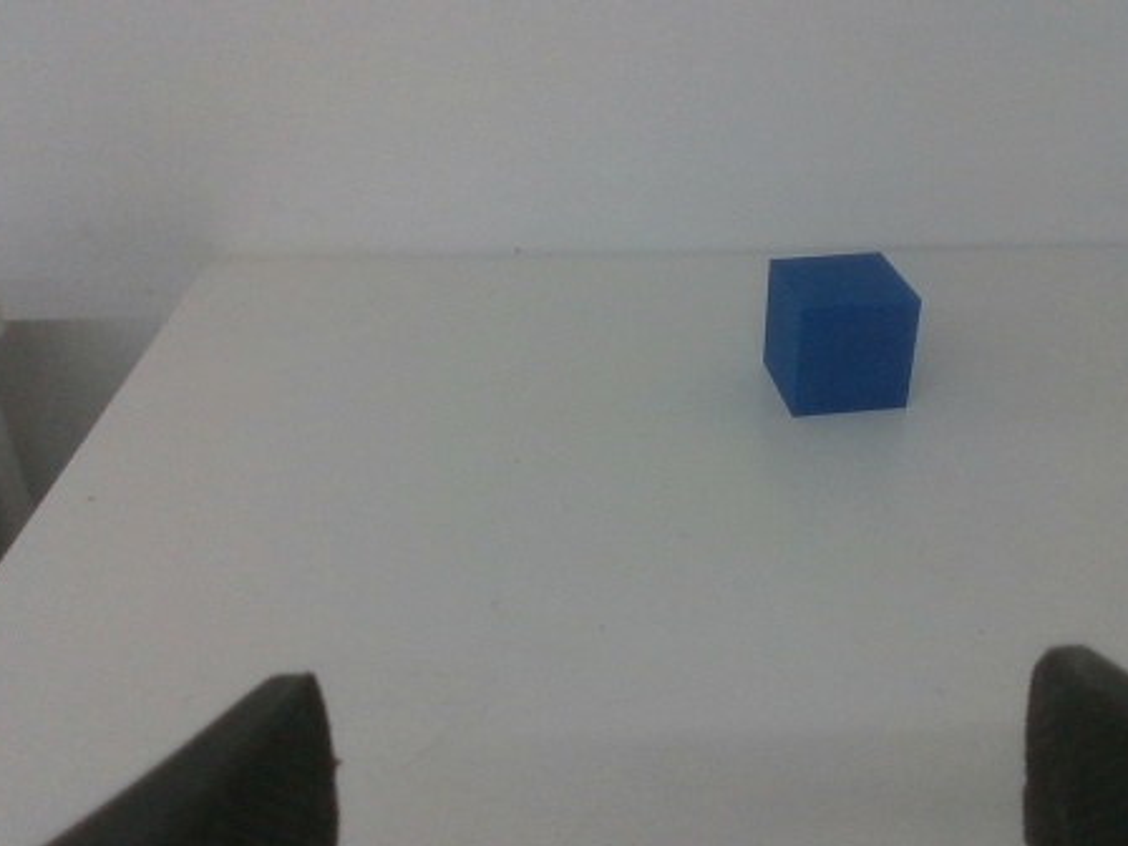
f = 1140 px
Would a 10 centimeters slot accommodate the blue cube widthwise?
yes
